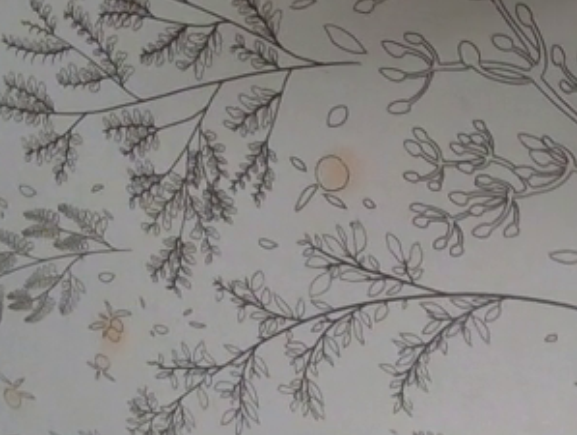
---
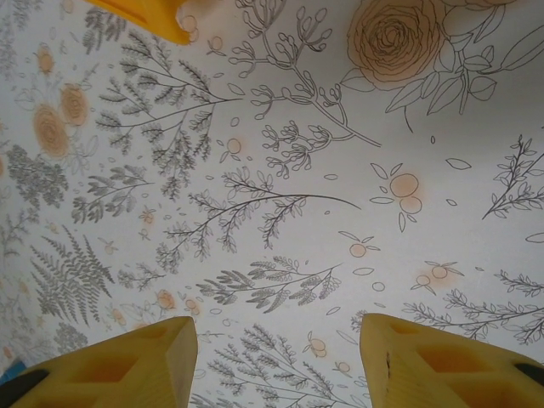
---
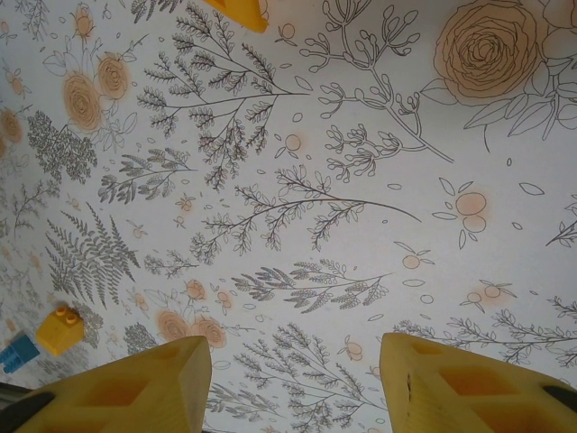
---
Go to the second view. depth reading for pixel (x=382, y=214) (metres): 0.164
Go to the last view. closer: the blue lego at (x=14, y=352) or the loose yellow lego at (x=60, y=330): loose yellow lego
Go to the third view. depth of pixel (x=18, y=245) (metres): 0.378
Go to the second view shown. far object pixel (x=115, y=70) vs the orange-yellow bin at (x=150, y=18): pixel (x=115, y=70)
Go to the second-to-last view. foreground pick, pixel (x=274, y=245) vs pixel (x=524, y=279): pixel (x=524, y=279)
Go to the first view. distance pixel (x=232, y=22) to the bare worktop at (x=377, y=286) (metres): 0.073
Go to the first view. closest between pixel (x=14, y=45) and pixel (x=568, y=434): pixel (x=568, y=434)
